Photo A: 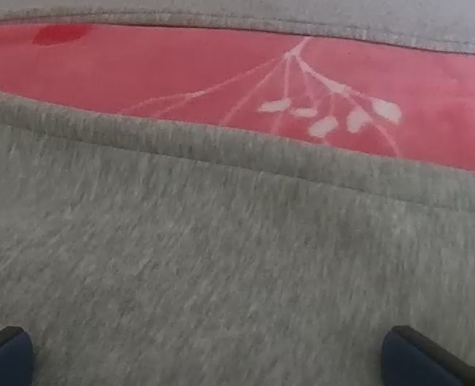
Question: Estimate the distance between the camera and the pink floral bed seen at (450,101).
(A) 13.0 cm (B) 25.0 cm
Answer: B

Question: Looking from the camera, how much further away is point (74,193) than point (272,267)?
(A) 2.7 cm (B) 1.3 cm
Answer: A

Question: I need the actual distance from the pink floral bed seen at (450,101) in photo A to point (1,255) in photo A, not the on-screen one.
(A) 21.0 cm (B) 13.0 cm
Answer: A

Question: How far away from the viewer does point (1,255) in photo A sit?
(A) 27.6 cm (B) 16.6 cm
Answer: B

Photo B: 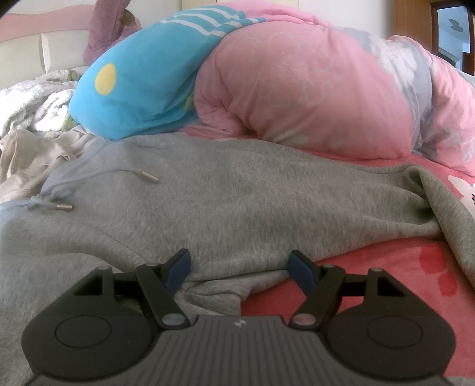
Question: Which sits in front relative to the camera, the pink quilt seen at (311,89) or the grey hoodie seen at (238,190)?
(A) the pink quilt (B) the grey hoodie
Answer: B

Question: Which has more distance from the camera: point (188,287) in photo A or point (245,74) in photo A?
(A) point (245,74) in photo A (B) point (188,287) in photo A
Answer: A

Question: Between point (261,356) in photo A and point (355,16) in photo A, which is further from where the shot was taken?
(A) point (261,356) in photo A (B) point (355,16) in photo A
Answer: B

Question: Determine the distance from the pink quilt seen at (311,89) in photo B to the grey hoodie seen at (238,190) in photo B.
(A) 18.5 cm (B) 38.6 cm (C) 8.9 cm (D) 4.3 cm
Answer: A

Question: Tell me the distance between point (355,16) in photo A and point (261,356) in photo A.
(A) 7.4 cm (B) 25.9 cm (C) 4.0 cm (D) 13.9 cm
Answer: B

